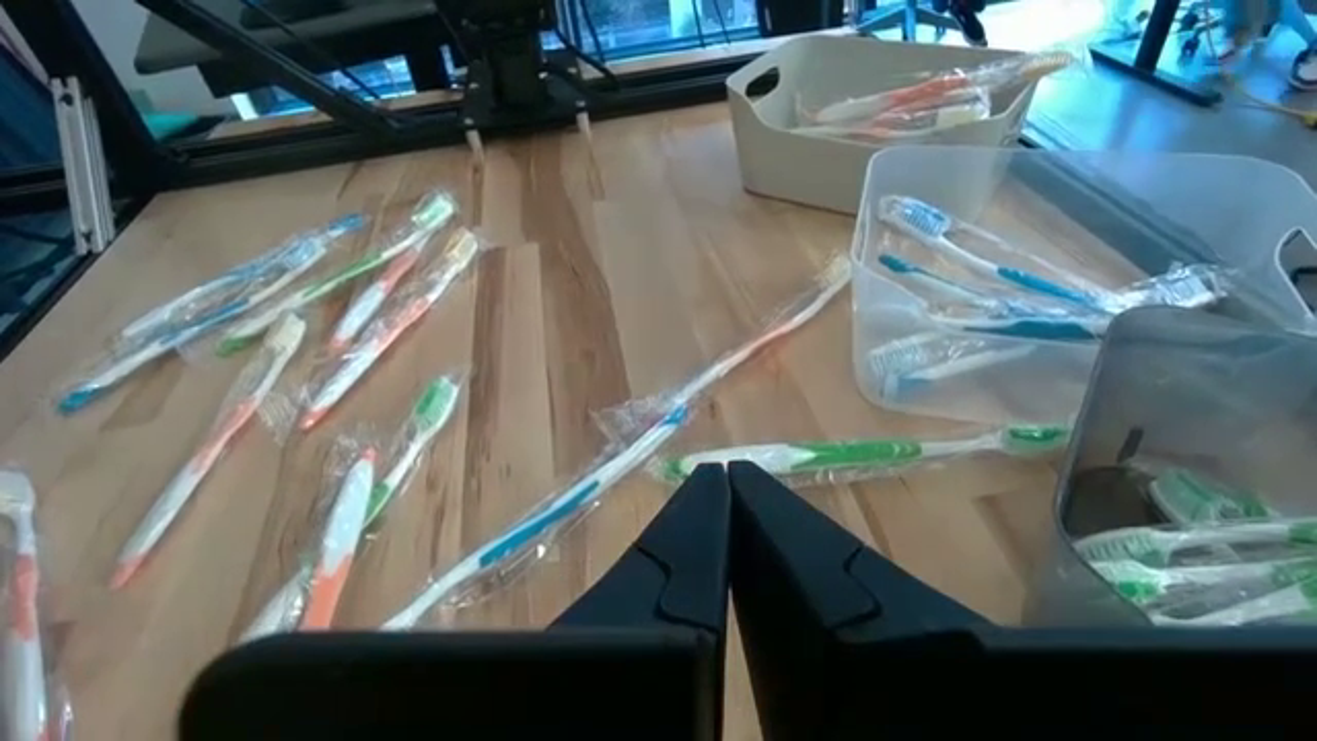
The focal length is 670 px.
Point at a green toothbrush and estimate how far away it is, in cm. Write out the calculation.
Position in the image: (437, 208)
Opposite edges: (221, 354), (451, 202)
Span in the image = sqrt((451 - 221)^2 + (354 - 202)^2) = 276 px
Actual span: about 19.2 cm
Distance from the camera = focal length * actual span / span in the image = 670 * 19.2 / 276 = 46.6 cm
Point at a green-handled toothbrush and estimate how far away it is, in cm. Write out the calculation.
Position in the image: (433, 412)
Opposite edges: (367, 520), (452, 379)
Span in the image = sqrt((452 - 367)^2 + (520 - 379)^2) = 165 px
Actual span: about 8.6 cm
Distance from the camera = focal length * actual span / span in the image = 670 * 8.6 / 165 = 34.9 cm
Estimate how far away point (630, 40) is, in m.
3.340
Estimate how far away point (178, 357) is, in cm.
42.0
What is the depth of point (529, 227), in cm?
51.2
